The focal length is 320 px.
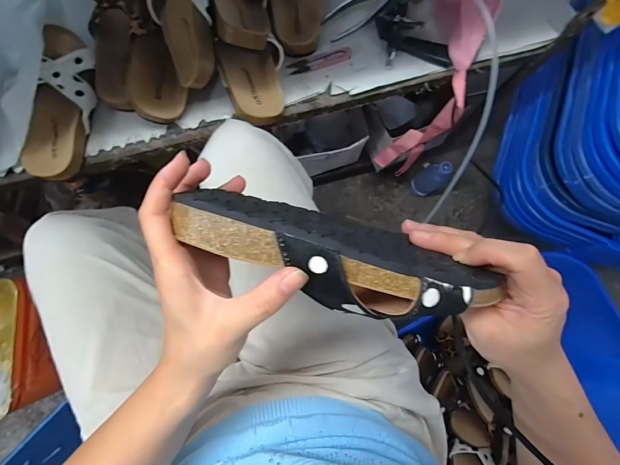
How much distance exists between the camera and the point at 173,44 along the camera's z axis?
1.484ft

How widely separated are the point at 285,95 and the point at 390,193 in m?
0.571

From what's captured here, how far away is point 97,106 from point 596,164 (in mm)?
806

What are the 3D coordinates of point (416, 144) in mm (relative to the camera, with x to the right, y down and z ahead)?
(225, -185, 679)

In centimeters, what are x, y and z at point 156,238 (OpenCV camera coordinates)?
(-9.6, 0.4, 20.2)

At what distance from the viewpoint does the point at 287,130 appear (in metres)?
0.783

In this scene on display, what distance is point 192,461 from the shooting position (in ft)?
0.953

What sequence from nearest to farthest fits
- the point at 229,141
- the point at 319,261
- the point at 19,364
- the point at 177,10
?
1. the point at 319,261
2. the point at 229,141
3. the point at 177,10
4. the point at 19,364

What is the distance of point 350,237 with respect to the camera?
209 mm

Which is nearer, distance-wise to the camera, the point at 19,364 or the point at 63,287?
the point at 63,287

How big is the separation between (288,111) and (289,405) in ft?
1.306

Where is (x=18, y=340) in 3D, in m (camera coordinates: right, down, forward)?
(-0.522, 0.193, 0.578)

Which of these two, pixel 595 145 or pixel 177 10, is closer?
pixel 177 10

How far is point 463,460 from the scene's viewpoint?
710 millimetres

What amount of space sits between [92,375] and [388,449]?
338 millimetres

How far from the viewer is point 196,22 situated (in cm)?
40.5

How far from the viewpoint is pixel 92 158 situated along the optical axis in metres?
0.478

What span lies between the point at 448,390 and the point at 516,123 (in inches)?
26.27

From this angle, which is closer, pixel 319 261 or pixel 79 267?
pixel 319 261

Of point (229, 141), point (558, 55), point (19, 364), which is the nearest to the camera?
point (229, 141)

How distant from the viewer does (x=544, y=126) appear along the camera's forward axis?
67.7 centimetres

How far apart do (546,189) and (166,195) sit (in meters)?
0.727

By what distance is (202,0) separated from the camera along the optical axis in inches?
15.88
